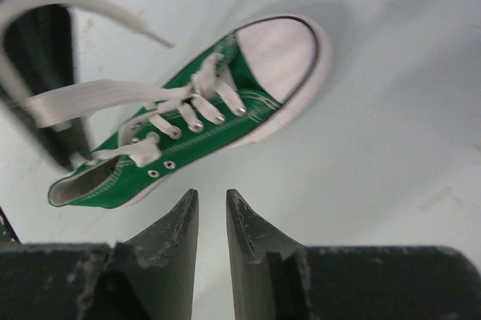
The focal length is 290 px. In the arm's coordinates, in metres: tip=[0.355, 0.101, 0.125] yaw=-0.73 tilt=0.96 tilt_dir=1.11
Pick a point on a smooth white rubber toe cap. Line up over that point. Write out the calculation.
Smooth white rubber toe cap: pixel (277, 50)
Where the gripper would land: (259, 183)
Gap right in the image ≈ 0.025 m
Gap up in the image ≈ 0.100 m
Image right, in the arm's axes = (cos(yaw), sin(yaw)) = (cos(-0.73), sin(-0.73)) = (0.745, -0.667)
Image up, in the arm's axes = (-sin(yaw), cos(yaw)) = (0.667, 0.745)
Move = gap right × image right + gap up × image up = 0.025 × (0.745, -0.667) + 0.100 × (0.667, 0.745) = (0.085, 0.058) m
New position = tip + move = (0.355, 0.101) + (0.085, 0.058) = (0.440, 0.159) m
Length of the move = √(0.085² + 0.058²) = 0.103 m
Already lined up (within 0.02 m)? 0.103 ≥ 0.02, so no
